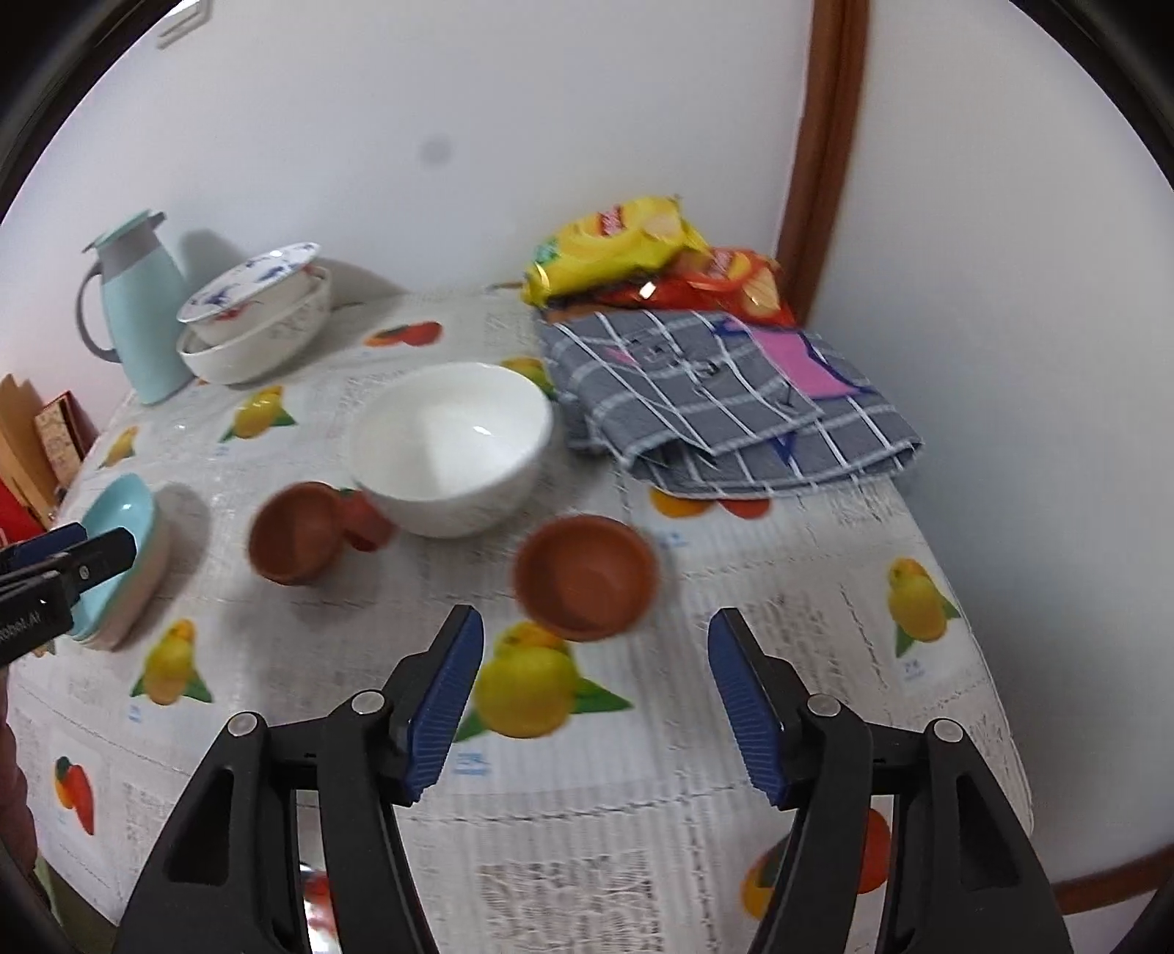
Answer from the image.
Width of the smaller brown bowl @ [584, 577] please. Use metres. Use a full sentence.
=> The span of the smaller brown bowl @ [584, 577] from edge to edge is 0.072 metres.
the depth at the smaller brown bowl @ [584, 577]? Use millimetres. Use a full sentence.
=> The range from the camera to the smaller brown bowl @ [584, 577] is 241 millimetres.
